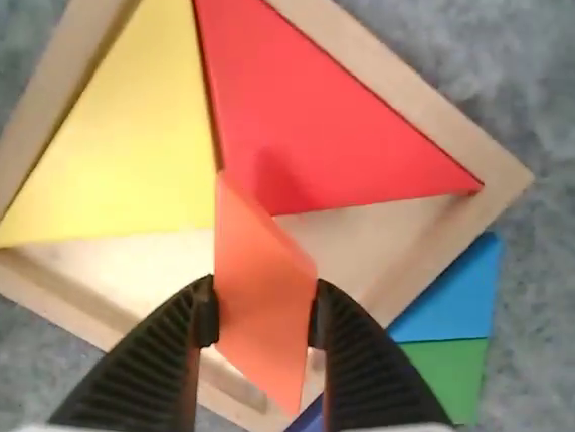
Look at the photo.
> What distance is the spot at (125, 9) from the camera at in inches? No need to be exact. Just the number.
4
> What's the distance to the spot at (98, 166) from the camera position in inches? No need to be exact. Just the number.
5
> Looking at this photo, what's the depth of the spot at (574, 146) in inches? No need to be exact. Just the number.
5
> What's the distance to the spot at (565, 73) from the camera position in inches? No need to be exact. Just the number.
5
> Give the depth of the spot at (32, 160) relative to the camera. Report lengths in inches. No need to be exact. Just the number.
5
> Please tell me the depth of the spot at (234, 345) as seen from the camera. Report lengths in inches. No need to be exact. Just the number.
5
